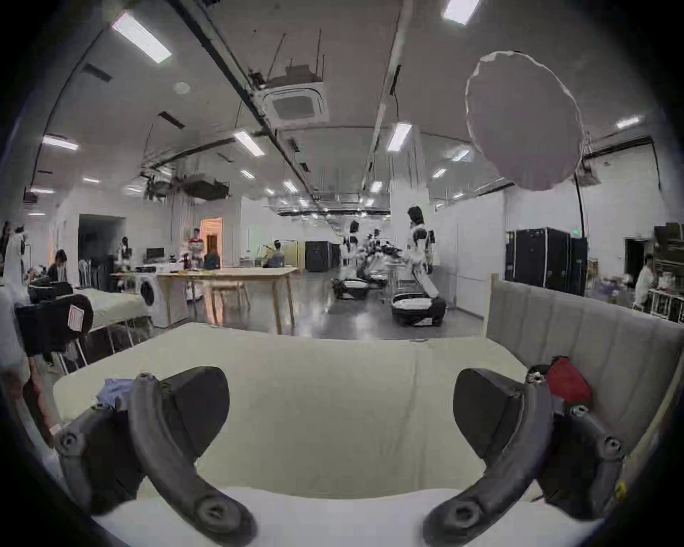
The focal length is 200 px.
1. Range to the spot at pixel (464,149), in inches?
~223.7 in
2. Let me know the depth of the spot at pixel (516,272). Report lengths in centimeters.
~318.5 cm
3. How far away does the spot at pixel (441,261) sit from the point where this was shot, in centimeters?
~340.2 cm
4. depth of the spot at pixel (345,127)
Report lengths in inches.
~211.3 in
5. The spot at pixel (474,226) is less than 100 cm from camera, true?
nope
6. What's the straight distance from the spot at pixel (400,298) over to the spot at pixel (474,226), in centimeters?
~155.3 cm
